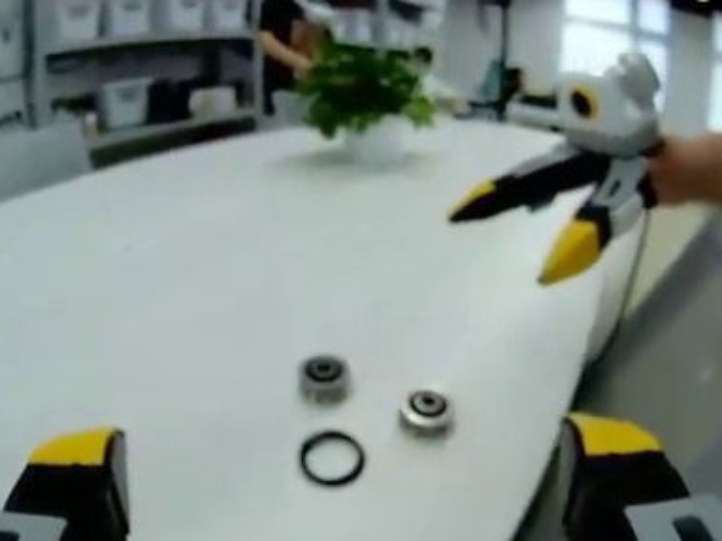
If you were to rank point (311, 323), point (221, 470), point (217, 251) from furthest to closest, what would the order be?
point (217, 251)
point (311, 323)
point (221, 470)

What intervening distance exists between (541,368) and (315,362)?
21.0 centimetres

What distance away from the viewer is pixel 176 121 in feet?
6.651

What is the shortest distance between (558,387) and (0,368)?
1.801 ft

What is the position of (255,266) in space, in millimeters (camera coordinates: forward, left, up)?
(499, 134, 4)

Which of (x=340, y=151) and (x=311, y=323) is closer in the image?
(x=311, y=323)

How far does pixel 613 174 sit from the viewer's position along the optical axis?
0.792 ft

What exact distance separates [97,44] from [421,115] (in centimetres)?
172.1

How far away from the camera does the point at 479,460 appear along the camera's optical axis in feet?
0.855

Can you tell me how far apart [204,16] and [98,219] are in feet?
6.213

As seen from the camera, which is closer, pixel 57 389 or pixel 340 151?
pixel 57 389

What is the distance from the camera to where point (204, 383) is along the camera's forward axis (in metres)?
0.316

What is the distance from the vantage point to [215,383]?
1.045 ft

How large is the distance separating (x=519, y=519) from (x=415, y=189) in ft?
2.199

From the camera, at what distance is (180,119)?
81.43 inches

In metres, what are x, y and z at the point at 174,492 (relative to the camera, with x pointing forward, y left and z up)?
(0.220, 0.123, -0.153)

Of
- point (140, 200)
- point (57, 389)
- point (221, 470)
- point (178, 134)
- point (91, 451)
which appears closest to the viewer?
point (91, 451)

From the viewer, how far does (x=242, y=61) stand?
266.0 cm

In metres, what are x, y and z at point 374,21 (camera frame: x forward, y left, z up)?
(3.231, -0.155, 2.313)

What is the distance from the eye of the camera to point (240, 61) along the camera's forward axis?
8.699 ft

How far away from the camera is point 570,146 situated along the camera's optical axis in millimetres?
294

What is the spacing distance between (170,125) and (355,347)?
7.040ft
